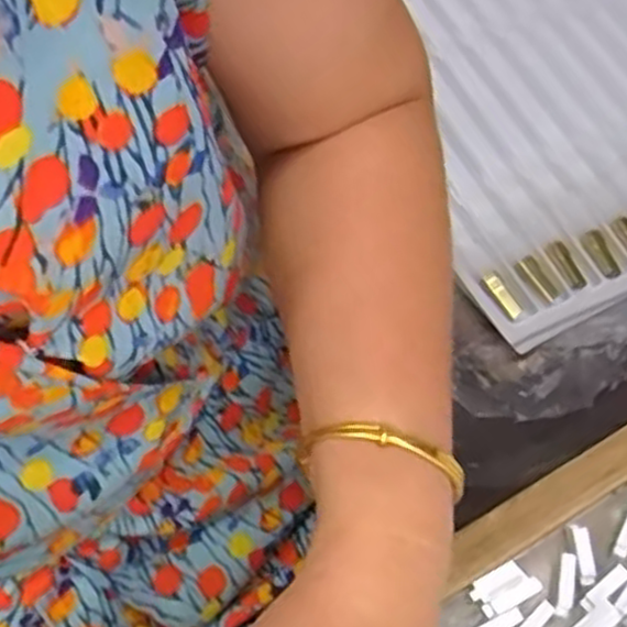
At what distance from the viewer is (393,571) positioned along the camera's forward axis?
0.781 feet

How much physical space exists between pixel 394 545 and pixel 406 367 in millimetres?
65

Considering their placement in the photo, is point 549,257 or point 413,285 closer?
point 413,285

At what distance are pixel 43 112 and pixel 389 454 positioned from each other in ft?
0.467

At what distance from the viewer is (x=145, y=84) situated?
21.1 cm

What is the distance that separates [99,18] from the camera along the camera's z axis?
0.196m

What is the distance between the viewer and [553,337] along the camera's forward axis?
1.997ft

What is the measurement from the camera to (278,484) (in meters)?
0.402

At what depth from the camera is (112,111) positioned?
20.8 cm

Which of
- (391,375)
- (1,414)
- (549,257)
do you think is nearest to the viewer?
(1,414)

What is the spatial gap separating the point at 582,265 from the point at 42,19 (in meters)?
0.511

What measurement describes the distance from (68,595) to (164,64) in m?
0.235

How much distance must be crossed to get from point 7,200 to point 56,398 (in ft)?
0.246

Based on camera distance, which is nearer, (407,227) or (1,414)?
(1,414)

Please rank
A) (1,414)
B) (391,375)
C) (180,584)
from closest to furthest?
(1,414)
(391,375)
(180,584)

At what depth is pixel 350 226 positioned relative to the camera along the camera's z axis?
0.304 meters

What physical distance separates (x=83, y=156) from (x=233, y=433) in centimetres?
21.3

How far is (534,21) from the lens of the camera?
30.09 inches

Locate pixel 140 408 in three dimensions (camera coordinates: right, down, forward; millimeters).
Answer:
(-63, 35, 300)

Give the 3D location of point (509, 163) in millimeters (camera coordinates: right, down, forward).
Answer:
(165, -124, 675)

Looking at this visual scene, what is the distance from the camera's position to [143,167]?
22.0 centimetres

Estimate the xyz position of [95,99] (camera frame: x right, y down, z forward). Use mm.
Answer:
(-53, -52, 204)

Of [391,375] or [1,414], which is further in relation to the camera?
[391,375]
